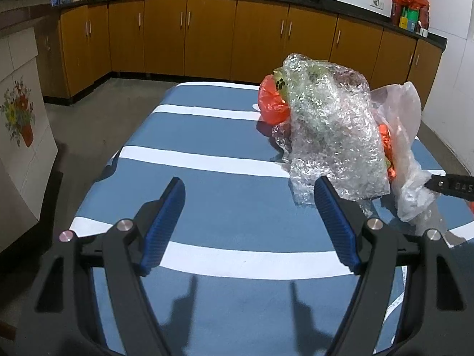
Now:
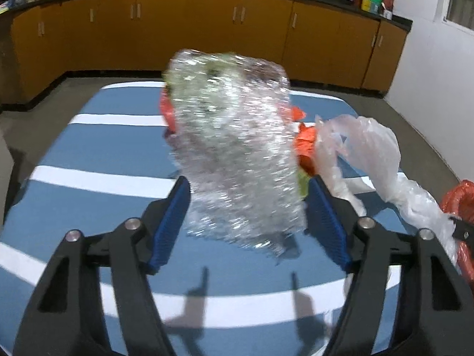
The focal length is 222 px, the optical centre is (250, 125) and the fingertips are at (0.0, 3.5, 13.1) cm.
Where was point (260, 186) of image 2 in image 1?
[358, 162]
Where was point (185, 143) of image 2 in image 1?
[296, 128]
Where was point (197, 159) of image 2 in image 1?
[305, 141]
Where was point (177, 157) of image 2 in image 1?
[286, 141]
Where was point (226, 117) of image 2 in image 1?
[332, 109]
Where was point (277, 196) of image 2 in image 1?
[371, 168]
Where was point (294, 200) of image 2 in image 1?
[382, 172]
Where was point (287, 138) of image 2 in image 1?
[376, 127]
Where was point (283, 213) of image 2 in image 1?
[375, 182]
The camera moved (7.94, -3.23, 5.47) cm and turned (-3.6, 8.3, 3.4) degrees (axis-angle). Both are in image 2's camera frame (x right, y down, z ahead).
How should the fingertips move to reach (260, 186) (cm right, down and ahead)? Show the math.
Match in image 1: (358, 162)
Lens distortion: too large to triangulate
Estimated depth ≈ 18.5 cm
Right of the camera = (x - centre x) · depth / focal length = (260 - 250) · 18.5 / 222 = 0.8 cm
Down from the camera = (y - centre y) · depth / focal length = (186 - 125) · 18.5 / 222 = 5.1 cm
From the fingertips = (right, down, depth) - fingertips = (0.8, 5.1, 18.5) - (0.0, 3.5, 13.1) = (0.8, 1.6, 5.4) cm
Between the fingers? no
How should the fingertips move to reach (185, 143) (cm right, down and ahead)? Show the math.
Match in image 1: (296, 128)
Lens distortion: small
Corrected for the turn = (296, 128) rotated by (3.6, -8.3, -3.4) degrees = (263, 112)
Parallax in x = 263 - 185 = 78 px
Pixels from centre = 263 - 250 = 13 px
Depth = (focal length · move right - pixels from centre · move ahead) / parallax = (222 · 7.94 - 13 · 5.47) / 78 = (1762.68 - 71.11) / 78 = 1691.57 / 78 = 21.7 cm
Right of the camera ≈ -6.6 cm
Down from the camera ≈ 1.8 cm
From the fingertips = (right, down, depth) - fingertips = (-6.6, 1.8, 21.7) - (0.0, 3.5, 13.1) = (-6.6, -1.7, 8.6) cm
Between the fingers? no
